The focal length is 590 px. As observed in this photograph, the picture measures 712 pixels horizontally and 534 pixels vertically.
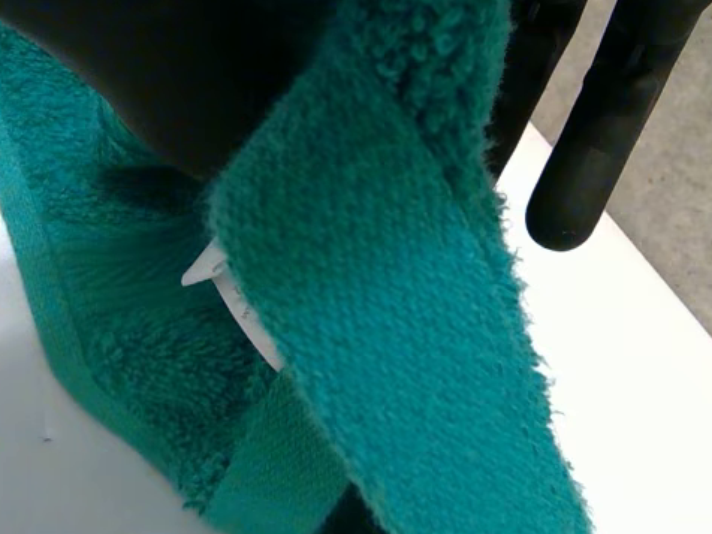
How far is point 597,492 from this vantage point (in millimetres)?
248

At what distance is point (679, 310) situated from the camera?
573mm

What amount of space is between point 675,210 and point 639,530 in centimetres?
44.4

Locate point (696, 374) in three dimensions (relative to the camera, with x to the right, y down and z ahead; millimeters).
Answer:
(270, 86, 460)

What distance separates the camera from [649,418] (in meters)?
0.34

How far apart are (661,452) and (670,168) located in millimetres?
384

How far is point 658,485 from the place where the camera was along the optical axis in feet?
0.95

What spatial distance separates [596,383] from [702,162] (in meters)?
0.39

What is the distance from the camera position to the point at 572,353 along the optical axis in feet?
1.04

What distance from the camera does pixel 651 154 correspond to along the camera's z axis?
60.7 cm

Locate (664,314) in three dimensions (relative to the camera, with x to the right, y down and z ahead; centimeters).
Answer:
(27.4, 4.2, 51.3)

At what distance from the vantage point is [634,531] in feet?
0.81

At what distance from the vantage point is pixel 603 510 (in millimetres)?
242

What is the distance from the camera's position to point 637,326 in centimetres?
43.2

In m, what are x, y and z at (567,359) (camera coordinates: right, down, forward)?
(0.112, 0.049, 0.310)
